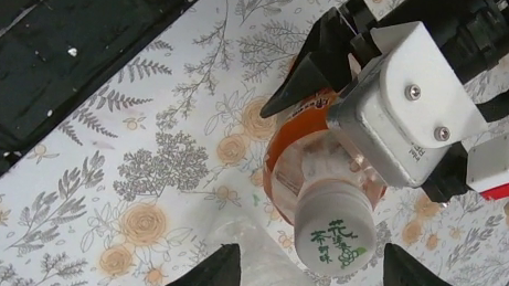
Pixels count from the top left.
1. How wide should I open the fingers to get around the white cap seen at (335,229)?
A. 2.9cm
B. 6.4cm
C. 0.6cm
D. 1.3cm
A
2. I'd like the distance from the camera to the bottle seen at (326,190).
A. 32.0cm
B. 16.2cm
B
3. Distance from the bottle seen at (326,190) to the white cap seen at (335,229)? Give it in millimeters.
17mm
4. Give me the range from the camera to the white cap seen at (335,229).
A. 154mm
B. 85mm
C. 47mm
A
